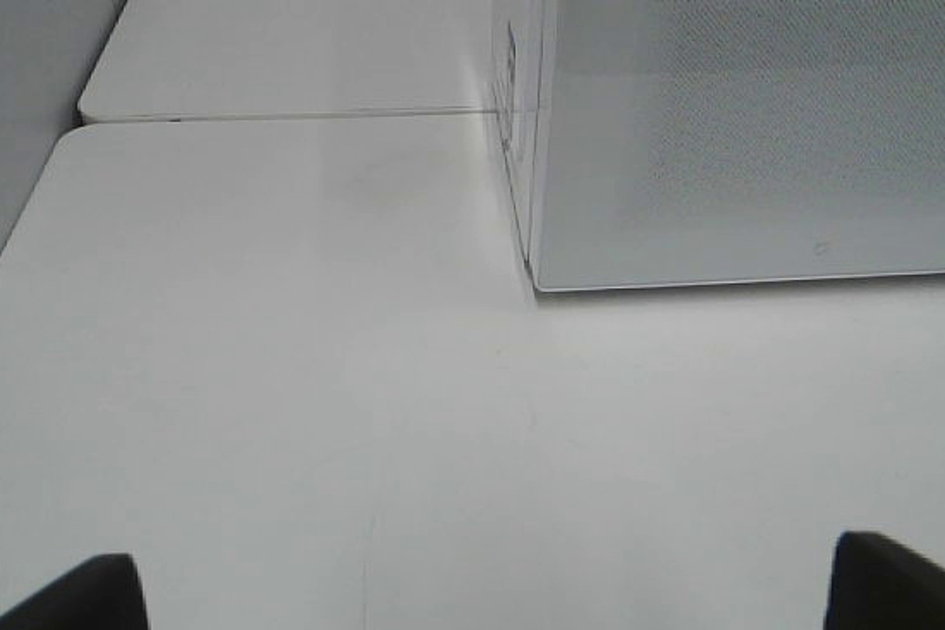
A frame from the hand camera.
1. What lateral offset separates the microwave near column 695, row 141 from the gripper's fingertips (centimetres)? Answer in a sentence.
With respect to the gripper tips, the lateral displacement of the microwave near column 695, row 141 is 12.4 cm to the right.
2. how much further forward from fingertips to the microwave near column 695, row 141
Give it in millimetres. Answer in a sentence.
In the pointing direction, the distance still to close between the jaws and the microwave near column 695, row 141 is 379 mm.
